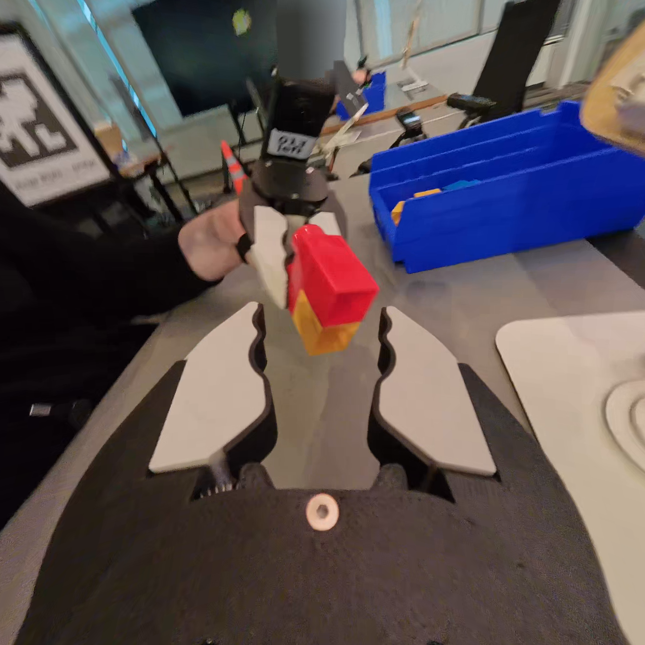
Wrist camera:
Estimate how far from the lens pixel (358, 28) is.
Answer:
3622mm
So how far away from us is pixel (18, 326) in this picture?
Answer:
266mm
Pixel (246, 493) — depth?
Answer:
53mm
Depth estimate for pixel (170, 330), please.
Answer:
391mm
